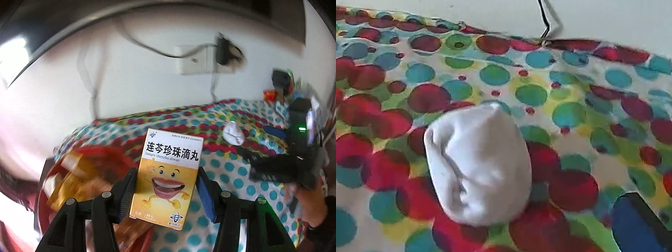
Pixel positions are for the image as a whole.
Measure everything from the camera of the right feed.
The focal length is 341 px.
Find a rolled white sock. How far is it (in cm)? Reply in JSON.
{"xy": [478, 170], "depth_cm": 15.9}
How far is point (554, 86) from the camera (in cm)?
25.8
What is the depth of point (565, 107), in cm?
24.2
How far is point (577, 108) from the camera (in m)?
0.24
